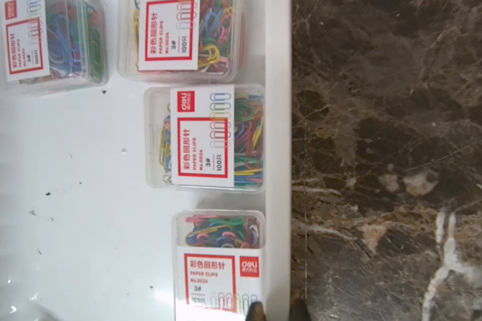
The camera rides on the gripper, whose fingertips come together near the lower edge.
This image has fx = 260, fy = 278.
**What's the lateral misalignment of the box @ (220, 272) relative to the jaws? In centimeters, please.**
left by 2.9

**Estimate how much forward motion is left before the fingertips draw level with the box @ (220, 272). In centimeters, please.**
3.5

